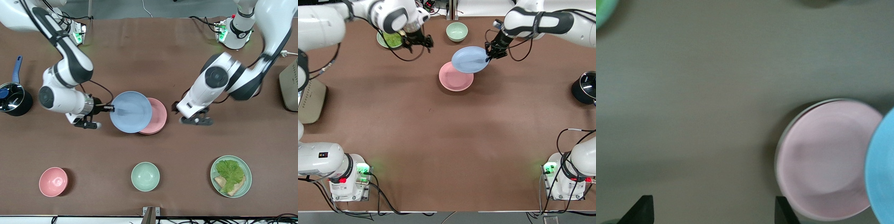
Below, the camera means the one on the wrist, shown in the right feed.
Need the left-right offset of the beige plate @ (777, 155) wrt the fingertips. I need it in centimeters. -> 9.0 cm to the right
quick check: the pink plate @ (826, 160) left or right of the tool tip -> right
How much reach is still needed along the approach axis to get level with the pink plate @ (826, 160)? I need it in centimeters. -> 18.3 cm
